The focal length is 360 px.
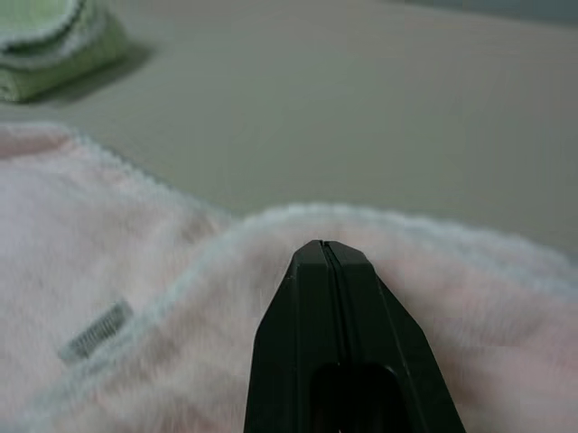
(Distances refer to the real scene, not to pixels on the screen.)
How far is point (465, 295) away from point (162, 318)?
84 mm

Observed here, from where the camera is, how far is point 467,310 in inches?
3.66

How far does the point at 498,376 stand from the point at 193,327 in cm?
7.8

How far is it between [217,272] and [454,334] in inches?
2.59

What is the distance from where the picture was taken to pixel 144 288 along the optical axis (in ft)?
0.370

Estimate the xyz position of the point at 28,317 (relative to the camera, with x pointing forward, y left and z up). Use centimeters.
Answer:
(11.5, 8.4, -3.3)

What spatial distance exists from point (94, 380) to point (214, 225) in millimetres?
60

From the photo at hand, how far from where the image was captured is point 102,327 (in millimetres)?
105

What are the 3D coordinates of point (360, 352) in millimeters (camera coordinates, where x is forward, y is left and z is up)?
(60, -13, -23)

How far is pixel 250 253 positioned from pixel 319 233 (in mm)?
22

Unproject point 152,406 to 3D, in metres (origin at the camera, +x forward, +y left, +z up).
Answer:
(0.087, 0.033, -0.047)

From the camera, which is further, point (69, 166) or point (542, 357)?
point (69, 166)

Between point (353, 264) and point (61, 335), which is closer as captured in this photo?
point (353, 264)

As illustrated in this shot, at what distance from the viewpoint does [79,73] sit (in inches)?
11.67

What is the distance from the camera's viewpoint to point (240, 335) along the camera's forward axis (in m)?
0.093

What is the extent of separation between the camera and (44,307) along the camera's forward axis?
117mm

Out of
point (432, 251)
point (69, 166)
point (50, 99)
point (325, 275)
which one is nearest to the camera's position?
point (325, 275)

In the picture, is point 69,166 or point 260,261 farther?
point 69,166

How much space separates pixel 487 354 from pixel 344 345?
0.050 metres

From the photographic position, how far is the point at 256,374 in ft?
0.194

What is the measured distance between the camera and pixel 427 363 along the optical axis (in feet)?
0.198

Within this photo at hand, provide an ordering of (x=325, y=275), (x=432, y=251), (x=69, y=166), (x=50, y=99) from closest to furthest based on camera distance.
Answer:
1. (x=325, y=275)
2. (x=432, y=251)
3. (x=69, y=166)
4. (x=50, y=99)

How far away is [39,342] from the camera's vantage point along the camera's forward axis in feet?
0.354
